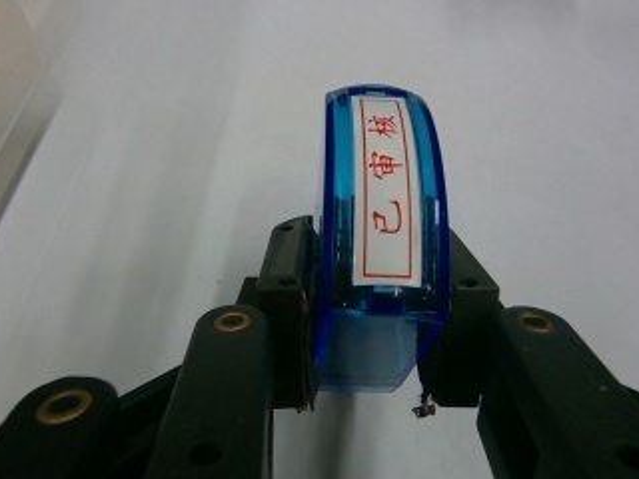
How far does the blue stamp lie from the point of view of this shot (cm)? A rough figure will do. Return JSON. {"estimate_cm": 7}
What is the distance between the camera and the surface at 132,122 (cm)? A rough figure will do. Return JSON. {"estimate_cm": 17}
What's the camera's distance to the surface at 566,212 (cm)? A rough figure will do. Return JSON. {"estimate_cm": 16}
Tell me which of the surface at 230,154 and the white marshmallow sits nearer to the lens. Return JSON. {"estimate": null}
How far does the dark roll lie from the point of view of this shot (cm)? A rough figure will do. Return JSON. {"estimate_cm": null}
